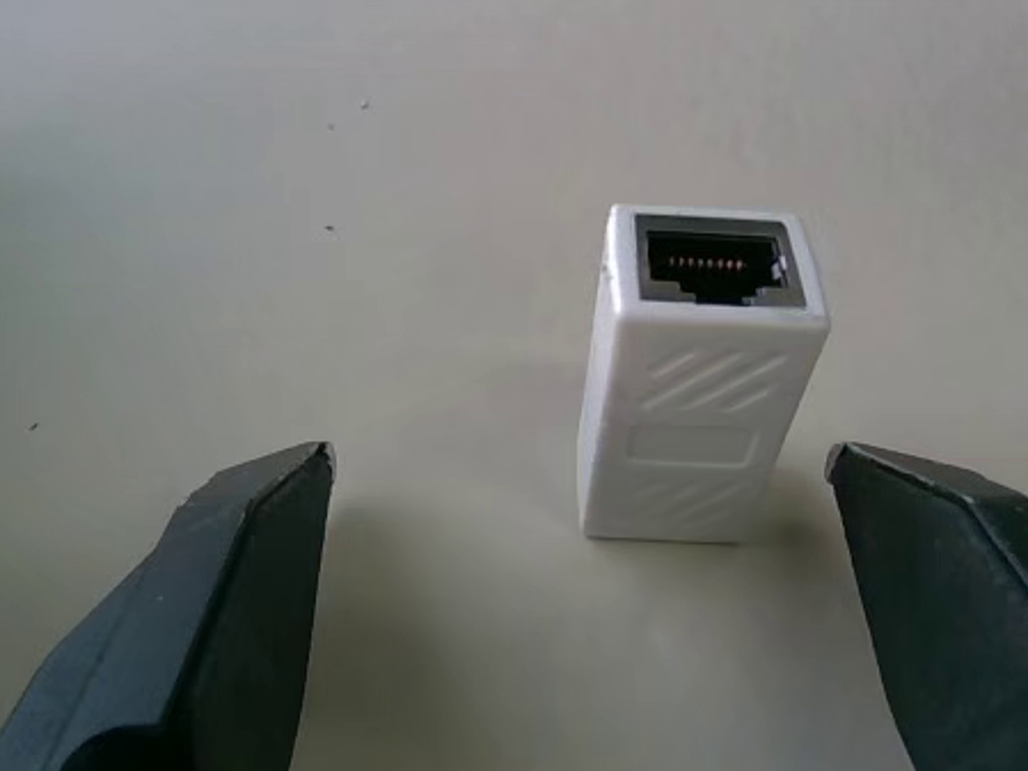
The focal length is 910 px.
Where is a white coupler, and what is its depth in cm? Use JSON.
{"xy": [706, 369], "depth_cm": 9.1}
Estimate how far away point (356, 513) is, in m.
0.11
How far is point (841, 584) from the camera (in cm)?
10.6
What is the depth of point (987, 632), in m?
0.07
